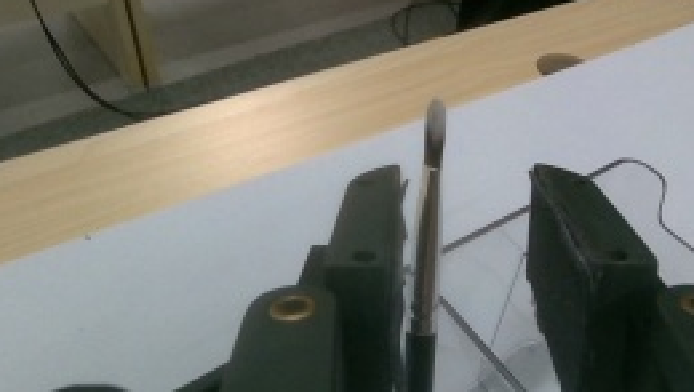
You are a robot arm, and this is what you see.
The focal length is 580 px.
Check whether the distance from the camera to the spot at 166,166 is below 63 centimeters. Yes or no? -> Yes
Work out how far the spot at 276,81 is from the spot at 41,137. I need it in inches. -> 22.1 inches or so.
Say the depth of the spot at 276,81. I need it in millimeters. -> I'd estimate 1563 millimeters.
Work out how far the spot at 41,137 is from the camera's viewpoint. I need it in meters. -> Looks like 1.370 meters.
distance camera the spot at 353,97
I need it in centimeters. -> Maybe 39.9 centimeters.
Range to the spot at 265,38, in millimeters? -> The depth is 1717 millimeters.
